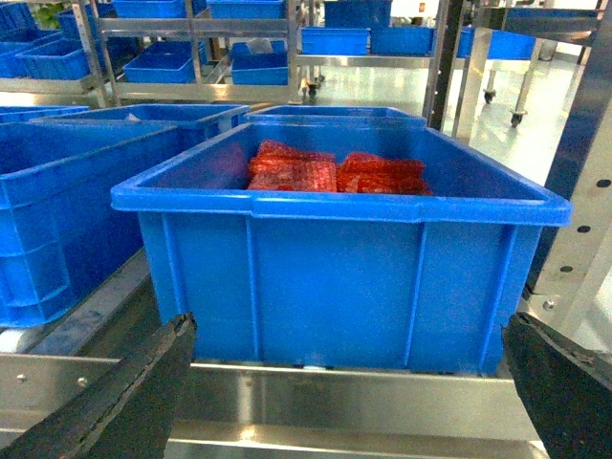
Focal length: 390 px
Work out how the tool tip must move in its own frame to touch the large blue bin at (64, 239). 27.9 cm to the left, 13.8 cm down, 27.5 cm forward
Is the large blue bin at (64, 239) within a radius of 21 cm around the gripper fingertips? nope
